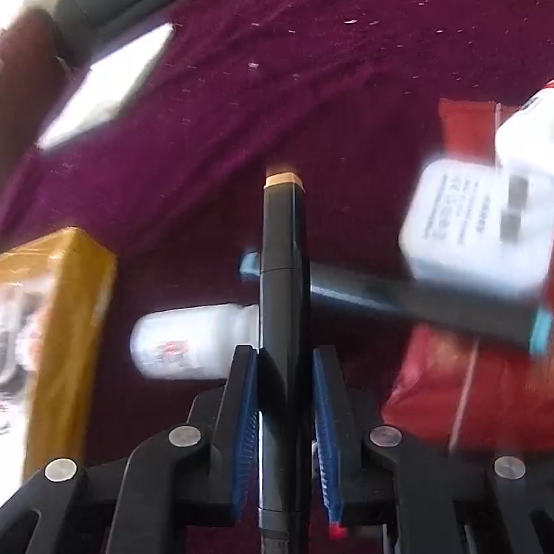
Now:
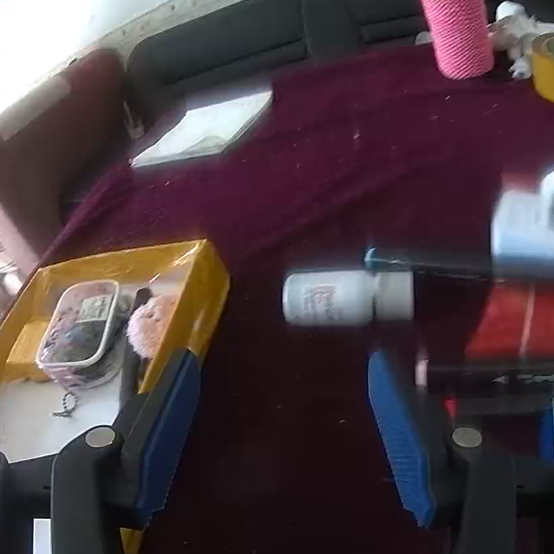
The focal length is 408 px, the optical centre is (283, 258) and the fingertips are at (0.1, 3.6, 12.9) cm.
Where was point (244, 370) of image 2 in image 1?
[124, 423]
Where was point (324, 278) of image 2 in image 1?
[176, 326]
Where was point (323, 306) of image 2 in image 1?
[176, 366]
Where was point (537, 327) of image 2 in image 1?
[480, 404]
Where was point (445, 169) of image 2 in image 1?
[358, 102]
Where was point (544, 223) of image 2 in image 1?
[496, 235]
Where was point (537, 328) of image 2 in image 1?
[480, 405]
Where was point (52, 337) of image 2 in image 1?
out of view
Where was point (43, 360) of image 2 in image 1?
out of view
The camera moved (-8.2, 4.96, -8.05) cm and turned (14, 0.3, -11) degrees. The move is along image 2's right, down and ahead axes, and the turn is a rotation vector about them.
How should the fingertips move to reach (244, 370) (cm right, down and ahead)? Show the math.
In image 1: (124, 423)
Lens distortion: too large to triangulate
Estimated depth ≈ 25.2 cm
Right of the camera ≈ -2.5 cm
Down from the camera ≈ 7.2 cm
From the fingertips = (right, down, depth) - fingertips = (-2.5, 7.2, 25.2) - (0.1, 3.6, 12.9) = (-2.6, 3.6, 12.3) cm
Between the fingers? no
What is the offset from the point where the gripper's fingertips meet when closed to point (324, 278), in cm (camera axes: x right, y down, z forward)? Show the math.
In image 1: (176, 326)
Lens distortion: small
Without the rotation = (176, 326) rotated by (-14, -0.3, 11) degrees = (145, 410)
Shift in x = 145 - 324 = -179 px
Pixels from centre = 145 - 283 = -138 px
Depth = (focal length * move right - pixels from centre * move ahead) / shift = (408 * (-8.2) - (-138) * (-8.05)) / (-179) = (-3345.6 - 1110.9) / (-179) = -4456.5 / (-179) = 24.9 cm
Right of the camera = (x - centre x) * depth / focal length = (324 - 283) * 24.9 / 408 = 2.5 cm
Down from the camera = (y - centre y) * depth / focal length = (278 - 258) * 24.9 / 408 = 1.2 cm
From the fingertips = (right, down, depth) - fingertips = (2.5, 1.2, 24.9) - (0.1, 3.6, 12.9) = (2.4, -2.4, 12.0) cm
Between the fingers? no
